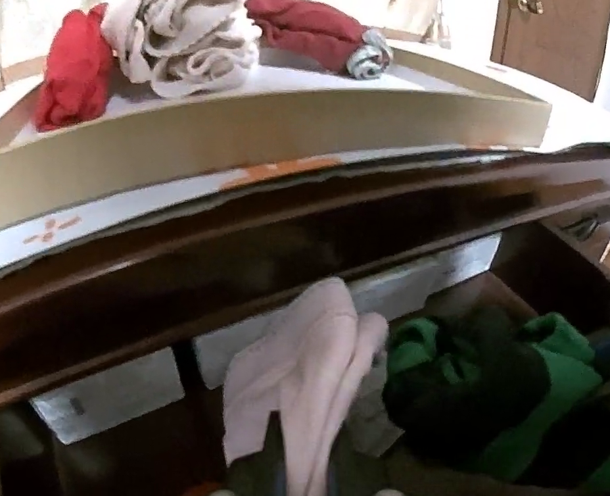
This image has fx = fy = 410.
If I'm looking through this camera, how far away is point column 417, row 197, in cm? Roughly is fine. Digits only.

17

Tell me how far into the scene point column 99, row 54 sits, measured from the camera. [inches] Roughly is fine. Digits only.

9

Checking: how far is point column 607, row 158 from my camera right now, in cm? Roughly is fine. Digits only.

27

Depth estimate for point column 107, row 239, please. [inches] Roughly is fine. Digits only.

5

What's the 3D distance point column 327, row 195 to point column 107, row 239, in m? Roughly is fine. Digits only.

0.08

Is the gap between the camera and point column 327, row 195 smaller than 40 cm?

Yes

